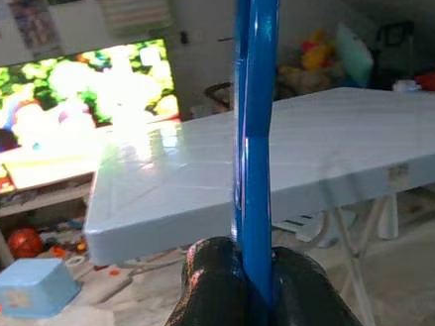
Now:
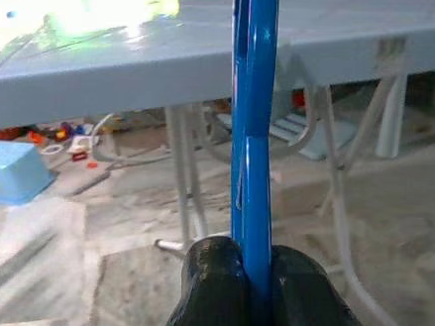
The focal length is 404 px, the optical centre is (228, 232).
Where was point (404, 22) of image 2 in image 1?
[403, 147]
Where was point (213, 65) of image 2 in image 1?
[268, 196]
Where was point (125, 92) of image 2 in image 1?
[203, 222]
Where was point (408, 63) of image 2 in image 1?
[413, 180]
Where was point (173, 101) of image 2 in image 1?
hidden
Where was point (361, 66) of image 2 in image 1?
[378, 183]
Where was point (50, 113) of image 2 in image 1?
[145, 244]
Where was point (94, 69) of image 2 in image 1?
[180, 208]
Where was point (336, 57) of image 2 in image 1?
[358, 179]
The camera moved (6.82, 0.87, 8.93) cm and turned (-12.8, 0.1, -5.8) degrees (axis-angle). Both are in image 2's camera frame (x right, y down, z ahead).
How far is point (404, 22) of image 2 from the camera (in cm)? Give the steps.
Same point in image 1: (403, 147)
Lens distortion: small
Corrected for the turn = (403, 147) rotated by (12.8, -0.1, 5.8) degrees = (428, 67)
Shift in y = 67 − 22 = 45 px
Pixels from centre = 67 − 232 = -165 px
Depth = (focal length × move down − pixels from centre × move ahead) / shift = (404 × 0.87 − (-165) × 8.93) / 45 = (351.48 − (-1473.45)) / 45 = 1824.93 / 45 = 40.6 cm
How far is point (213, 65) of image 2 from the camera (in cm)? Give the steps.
Same point in image 1: (268, 196)
Lens distortion: small
Corrected for the turn = (268, 196) rotated by (12.8, -0.1, 5.8) degrees = (277, 106)
Shift in x = 277 − 213 = 64 px
Pixels from centre = 277 − 228 = 49 px
Depth = (focal length × move right − pixels from centre × move ahead) / shift = (404 × 6.82 − 49 × 8.93) / 64 = (2755.28 − 437.57) / 64 = 2317.71 / 64 = 36.2 cm
